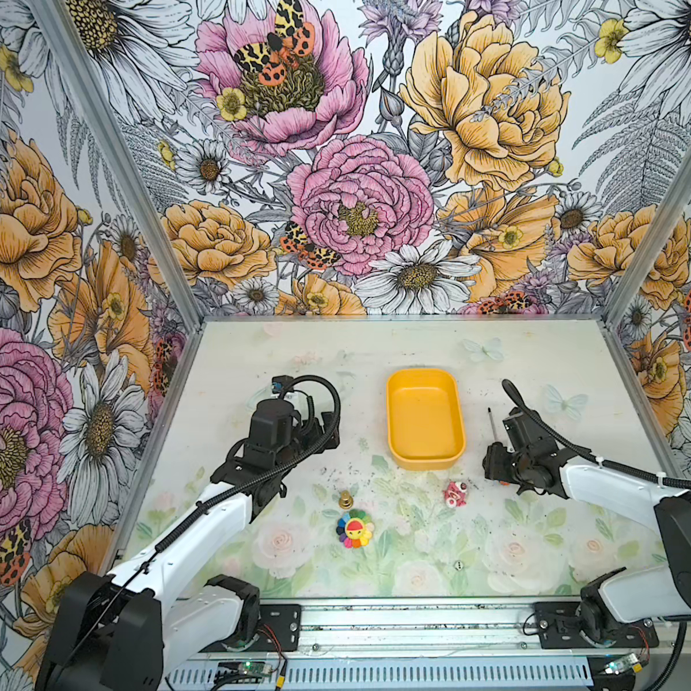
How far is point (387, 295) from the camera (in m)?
1.22
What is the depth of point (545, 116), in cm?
87.4
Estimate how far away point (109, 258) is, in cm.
89.9
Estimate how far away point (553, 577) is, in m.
0.81
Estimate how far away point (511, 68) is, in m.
0.81
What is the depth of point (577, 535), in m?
0.86
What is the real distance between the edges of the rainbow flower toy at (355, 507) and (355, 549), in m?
0.08
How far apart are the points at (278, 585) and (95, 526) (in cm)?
38.3
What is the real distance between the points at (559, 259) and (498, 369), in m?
0.33
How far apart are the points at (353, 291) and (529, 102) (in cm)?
60.5
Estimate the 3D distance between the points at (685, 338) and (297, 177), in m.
0.94
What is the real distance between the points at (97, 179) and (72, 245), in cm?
16.1
